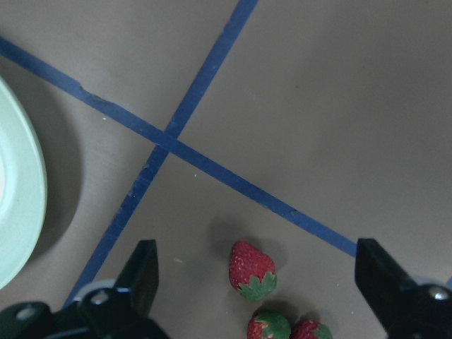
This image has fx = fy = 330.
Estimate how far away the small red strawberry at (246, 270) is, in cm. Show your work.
True size ≈ 3.4 cm
Endpoints: (230, 260), (274, 288)
Size in the image = √((274 - 230)² + (288 - 260)²) = 52 px
Distance = focal length × true size / size in the image = 330 × 3.4 / 52 = 21.6 cm
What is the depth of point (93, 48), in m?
0.199
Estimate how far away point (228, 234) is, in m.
0.234
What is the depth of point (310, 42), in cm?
20.0
